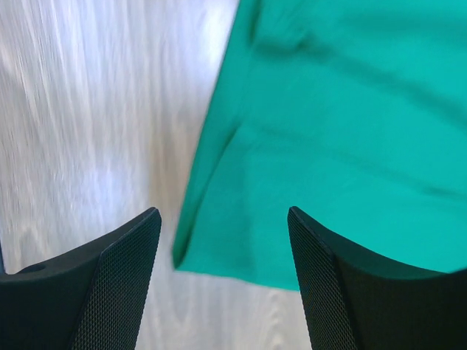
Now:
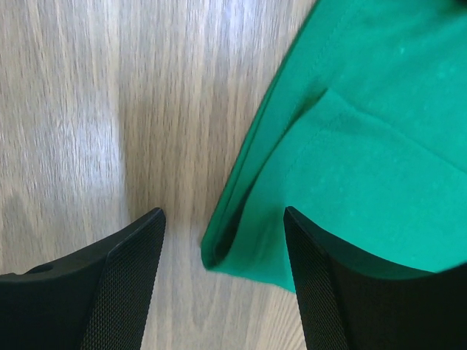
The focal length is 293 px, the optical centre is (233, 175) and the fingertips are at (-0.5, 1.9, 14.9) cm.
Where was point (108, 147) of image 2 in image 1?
[92, 186]
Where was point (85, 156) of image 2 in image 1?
[76, 196]
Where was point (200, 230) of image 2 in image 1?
[170, 238]
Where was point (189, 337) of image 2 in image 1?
[175, 332]
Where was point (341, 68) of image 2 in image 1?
[250, 108]
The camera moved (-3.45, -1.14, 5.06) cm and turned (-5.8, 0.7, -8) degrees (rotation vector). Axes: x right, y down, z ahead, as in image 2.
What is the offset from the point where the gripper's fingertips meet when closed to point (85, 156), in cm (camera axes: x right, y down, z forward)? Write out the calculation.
Same point in image 1: (76, 196)
Lens distortion: small, but the shift is too small to rely on once the turn is undone
Depth ≈ 13.6 cm
Right of the camera = (x − centre x) × depth ÷ focal length = (85 − 233) × 13.6 ÷ 293 = -6.9 cm
Down from the camera = (y − centre y) × depth ÷ focal length = (156 − 175) × 13.6 ÷ 293 = -0.9 cm
Offset = (right, down, depth) − fingertips = (-6.9, -0.9, 13.6) − (-0.5, 1.9, 14.9) = (-6.4, -2.8, -1.3) cm
Between the fingers? no
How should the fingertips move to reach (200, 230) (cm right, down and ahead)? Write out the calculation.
Same point in image 1: (170, 238)
Lens distortion: small
Corrected for the turn = (170, 238) rotated by (5.8, -0.7, 8) degrees = (161, 198)
Disparity in x = 161 − 200 = -39 px
Pixels from centre = 161 − 233 = -72 px
Depth = (focal length × move right − pixels from centre × move ahead) ÷ disparity = (293 × (-3.45) − (-72) × 5.06) ÷ (-39) = (-1010.85 − (-364.32)) ÷ (-39) = -646.53 ÷ (-39) = 16.6 cm
Right of the camera = (x − centre x) × depth ÷ focal length = (200 − 233) × 16.6 ÷ 293 = -1.9 cm
Down from the camera = (y − centre y) × depth ÷ focal length = (230 − 175) × 16.6 ÷ 293 = 3.1 cm
Offset = (right, down, depth) − fingertips = (-1.9, 3.1, 16.6) − (-0.5, 1.9, 14.9) = (-1.4, 1.2, 1.7) cm
Between the fingers? no
